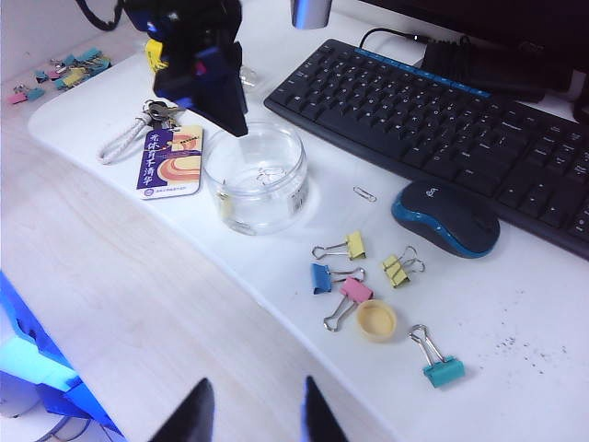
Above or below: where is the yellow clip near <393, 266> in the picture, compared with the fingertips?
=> In the picture, the yellow clip near <393, 266> is above the fingertips.
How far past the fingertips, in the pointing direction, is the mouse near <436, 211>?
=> That'd be 26.2 cm.
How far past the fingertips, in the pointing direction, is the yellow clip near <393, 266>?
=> That'd be 23.4 cm.
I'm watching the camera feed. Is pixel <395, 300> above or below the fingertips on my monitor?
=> In the picture, pixel <395, 300> is above the fingertips.
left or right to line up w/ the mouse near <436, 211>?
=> Right!
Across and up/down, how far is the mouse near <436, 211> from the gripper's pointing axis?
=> You'd move 12.5 cm right and 10.7 cm down.
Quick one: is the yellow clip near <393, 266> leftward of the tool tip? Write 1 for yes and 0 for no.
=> 0
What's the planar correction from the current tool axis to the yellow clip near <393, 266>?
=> Shift 8.7 cm right and 14.7 cm down.
